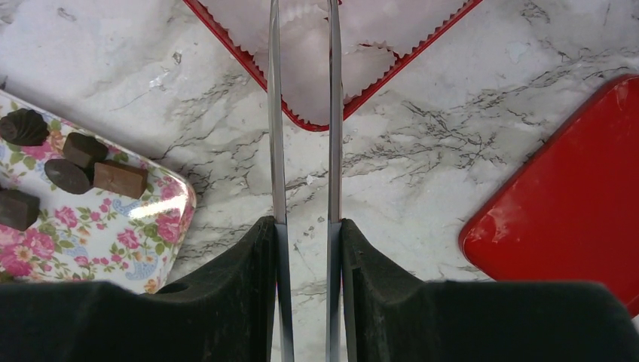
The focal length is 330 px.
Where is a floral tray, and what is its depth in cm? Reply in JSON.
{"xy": [102, 235], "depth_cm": 28.4}
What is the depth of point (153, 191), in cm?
26.9
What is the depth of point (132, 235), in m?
0.284
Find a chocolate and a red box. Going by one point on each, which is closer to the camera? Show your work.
Chocolate: pixel (120, 179), depth ≈ 24.9 cm
Red box: pixel (245, 58), depth ≈ 19.1 cm
Compare the depths: 19.1 < 24.9
Answer: red box
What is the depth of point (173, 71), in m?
0.239
